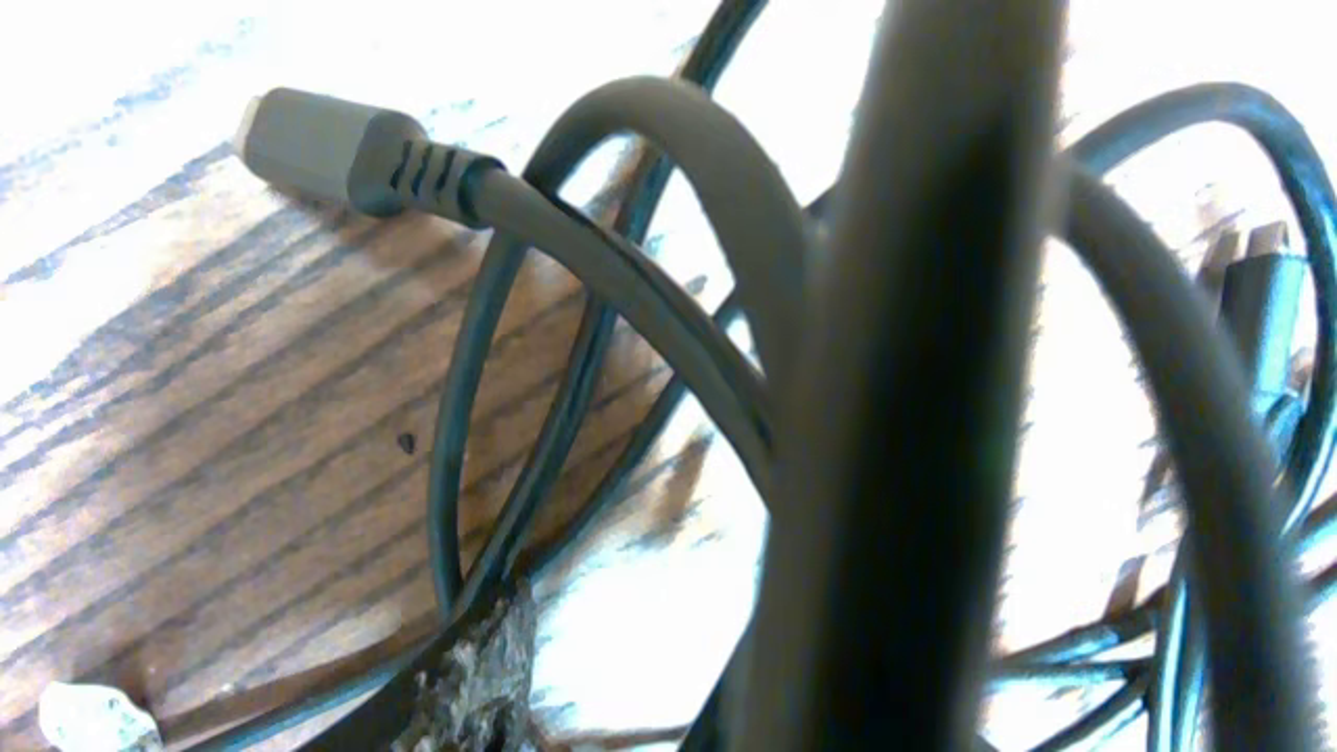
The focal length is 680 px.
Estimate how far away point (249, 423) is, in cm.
9.3
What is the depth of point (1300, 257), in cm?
11.6
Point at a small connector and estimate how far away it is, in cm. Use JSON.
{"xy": [337, 149], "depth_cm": 8.1}
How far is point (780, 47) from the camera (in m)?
0.098
